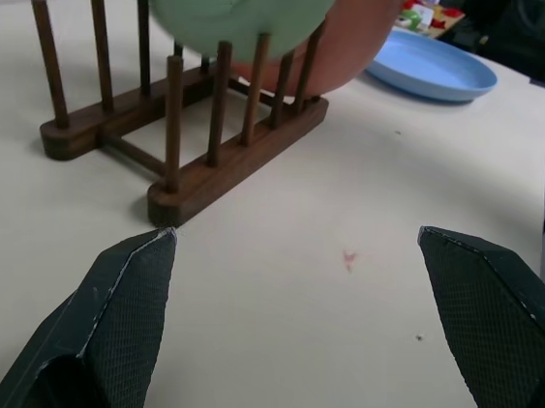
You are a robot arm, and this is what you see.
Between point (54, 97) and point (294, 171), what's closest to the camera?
Point (54, 97) is closer.
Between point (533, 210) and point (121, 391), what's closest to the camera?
Point (121, 391) is closer.
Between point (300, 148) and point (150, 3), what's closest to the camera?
Point (150, 3) is closer.
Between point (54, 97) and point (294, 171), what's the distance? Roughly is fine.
Close to 171 mm.
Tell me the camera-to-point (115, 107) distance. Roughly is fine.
About 282 mm.
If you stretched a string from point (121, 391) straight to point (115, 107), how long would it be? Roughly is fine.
I get 258 mm.
